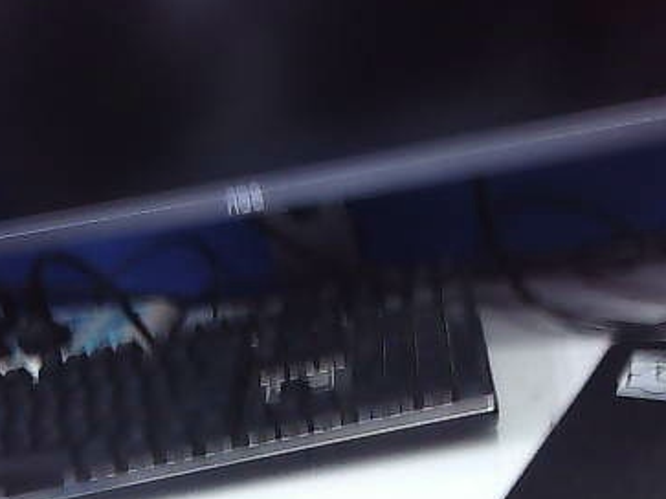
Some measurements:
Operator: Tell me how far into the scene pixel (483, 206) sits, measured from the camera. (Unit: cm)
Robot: 52.6
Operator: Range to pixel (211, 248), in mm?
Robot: 673
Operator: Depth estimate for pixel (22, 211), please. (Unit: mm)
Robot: 530
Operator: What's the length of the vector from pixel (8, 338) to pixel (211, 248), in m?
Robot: 0.174
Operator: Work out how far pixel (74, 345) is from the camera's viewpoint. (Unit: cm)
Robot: 63.6
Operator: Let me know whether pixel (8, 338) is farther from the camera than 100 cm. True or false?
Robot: false
